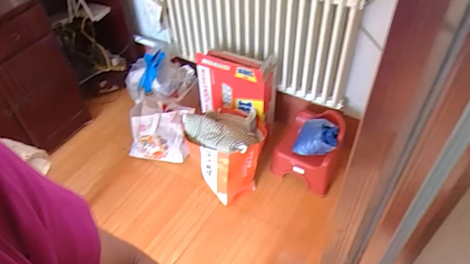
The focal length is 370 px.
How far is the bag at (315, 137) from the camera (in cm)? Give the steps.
Opposite edges: (294, 142), (338, 142)
Physical size ≈ 19.6 cm
Size in the image = 338 - 294 = 44 px
Distance = focal length × physical size / size in the image = 370 × 19.6 / 44 = 164.8 cm
